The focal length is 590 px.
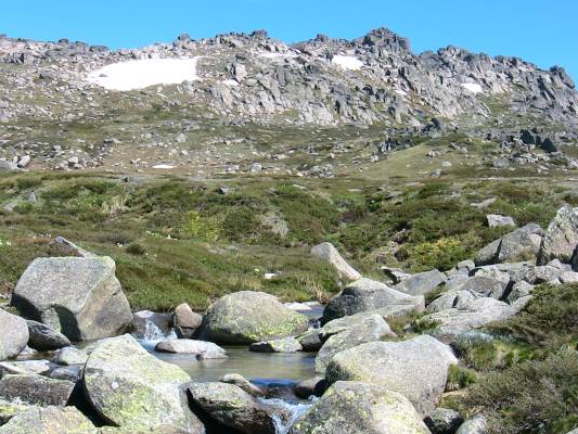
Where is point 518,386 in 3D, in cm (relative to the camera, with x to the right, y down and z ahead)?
(403, 298, 1040)

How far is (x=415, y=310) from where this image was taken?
66.2 feet

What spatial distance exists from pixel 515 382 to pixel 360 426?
9.71ft

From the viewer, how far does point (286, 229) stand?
50.0 m

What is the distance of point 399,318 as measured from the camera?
1914 cm

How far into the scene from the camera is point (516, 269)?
28.0m

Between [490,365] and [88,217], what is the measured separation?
146ft

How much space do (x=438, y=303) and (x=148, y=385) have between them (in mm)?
12330

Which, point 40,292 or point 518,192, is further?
point 518,192

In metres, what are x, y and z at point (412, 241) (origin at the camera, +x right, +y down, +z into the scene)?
(9.50, 1.89, 45.68)

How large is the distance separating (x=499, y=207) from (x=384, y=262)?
38.8 ft

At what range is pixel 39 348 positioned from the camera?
666 inches

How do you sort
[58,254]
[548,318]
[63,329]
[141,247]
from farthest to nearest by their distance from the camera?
[141,247], [58,254], [63,329], [548,318]

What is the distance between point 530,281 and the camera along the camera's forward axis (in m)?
21.0

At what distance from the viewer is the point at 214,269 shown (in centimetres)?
3293

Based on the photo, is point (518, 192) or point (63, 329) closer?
point (63, 329)

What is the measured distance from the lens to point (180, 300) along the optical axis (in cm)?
2607

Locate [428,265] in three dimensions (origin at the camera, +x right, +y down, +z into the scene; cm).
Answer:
(957, 331, 4065)

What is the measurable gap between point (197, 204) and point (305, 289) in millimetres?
25306

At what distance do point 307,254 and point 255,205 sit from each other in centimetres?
1521

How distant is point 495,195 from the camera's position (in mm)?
52948

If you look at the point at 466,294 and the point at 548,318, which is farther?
the point at 466,294

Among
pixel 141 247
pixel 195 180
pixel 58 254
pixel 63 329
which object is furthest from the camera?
pixel 195 180
